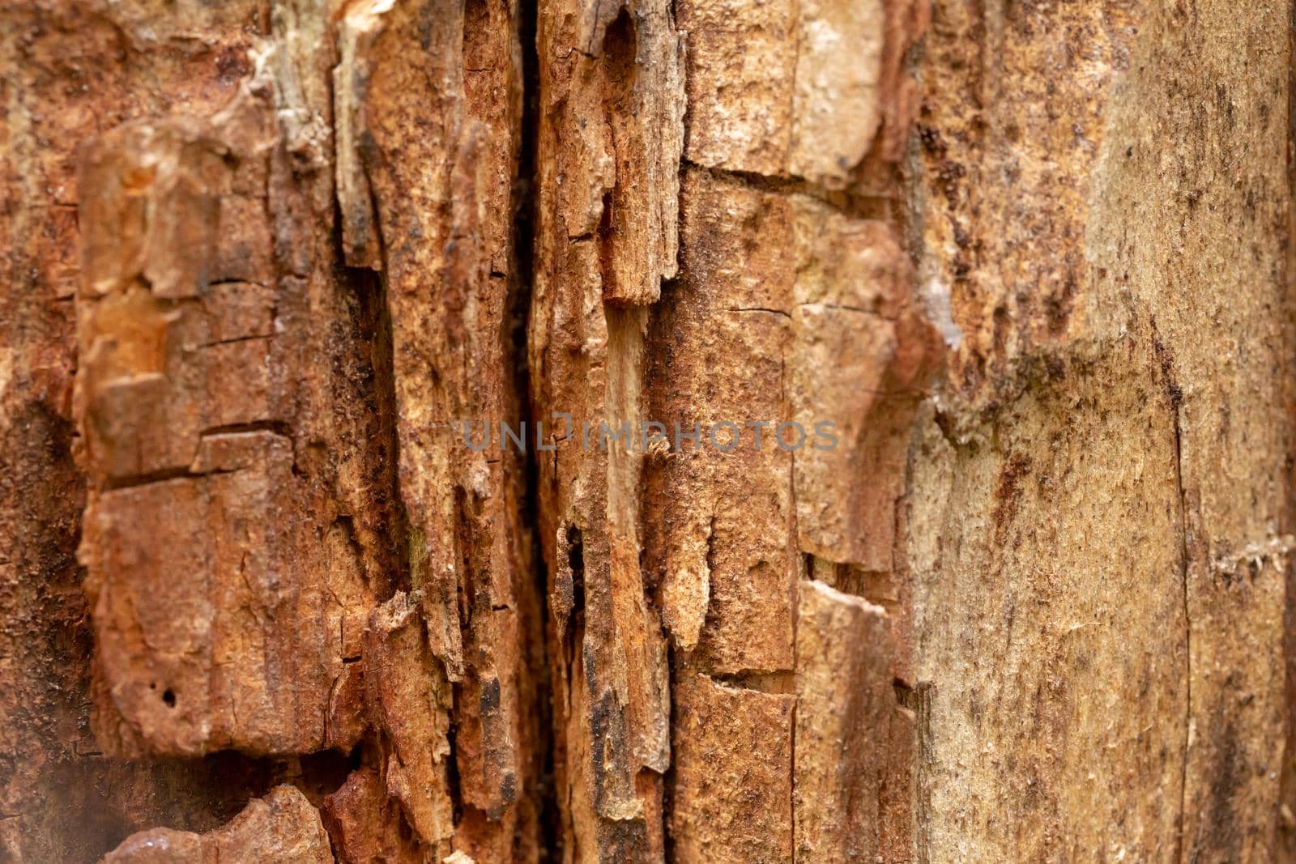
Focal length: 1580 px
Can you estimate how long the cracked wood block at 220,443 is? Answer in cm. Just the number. 8.8
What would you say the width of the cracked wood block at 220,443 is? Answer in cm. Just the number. 4.0
